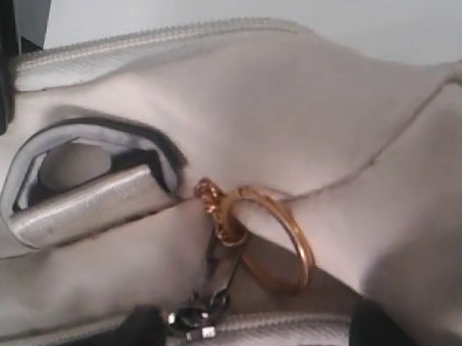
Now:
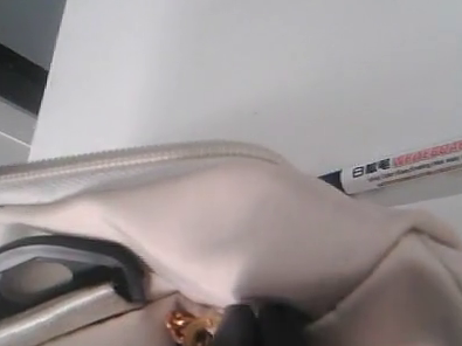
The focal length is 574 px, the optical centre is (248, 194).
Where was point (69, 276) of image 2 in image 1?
[107, 162]
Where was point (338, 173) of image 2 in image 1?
hidden
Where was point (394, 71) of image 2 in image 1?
[397, 4]
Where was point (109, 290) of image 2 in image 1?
[145, 171]
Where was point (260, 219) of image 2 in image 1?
[293, 76]
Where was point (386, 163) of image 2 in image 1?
hidden
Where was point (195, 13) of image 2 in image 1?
out of view
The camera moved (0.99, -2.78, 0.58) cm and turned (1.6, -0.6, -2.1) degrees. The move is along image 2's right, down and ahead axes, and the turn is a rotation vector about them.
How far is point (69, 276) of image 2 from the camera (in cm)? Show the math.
Match in image 1: (107, 162)
Lens distortion: small
Corrected for the turn = (107, 162) rotated by (-1.6, 0.6, 2.1) degrees = (115, 173)
Shift in y = 173 − 276 = -103 px
Pixels from centre = 173 − 194 = -21 px
Depth = (focal length × move down − pixels from centre × move ahead) ÷ shift = (574 × (-2.78) − (-21) × 0.58) ÷ (-103) = (-1595.72 − (-12.18)) ÷ (-103) = -1583.54 ÷ (-103) = 15.4 cm
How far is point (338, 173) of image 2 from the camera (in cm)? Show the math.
Match in image 1: hidden, so can't triangulate
Depth by eye ≈ 31.5 cm
